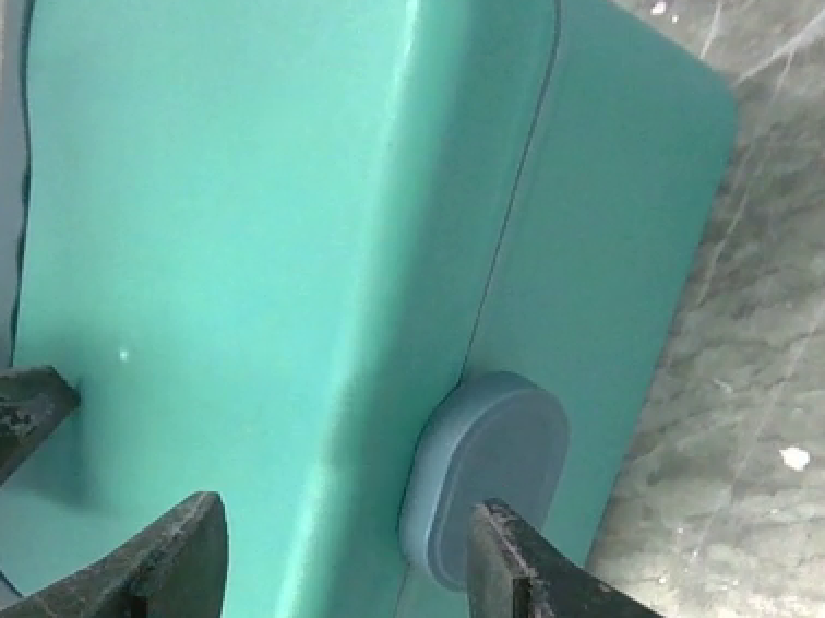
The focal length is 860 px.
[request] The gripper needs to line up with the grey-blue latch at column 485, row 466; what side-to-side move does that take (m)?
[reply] right: 0.025 metres
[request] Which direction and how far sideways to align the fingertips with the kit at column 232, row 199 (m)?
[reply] left: 0.027 metres
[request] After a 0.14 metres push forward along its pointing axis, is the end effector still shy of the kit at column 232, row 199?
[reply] no
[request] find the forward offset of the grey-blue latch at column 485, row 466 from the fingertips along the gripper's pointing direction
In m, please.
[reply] approx. 0.021 metres
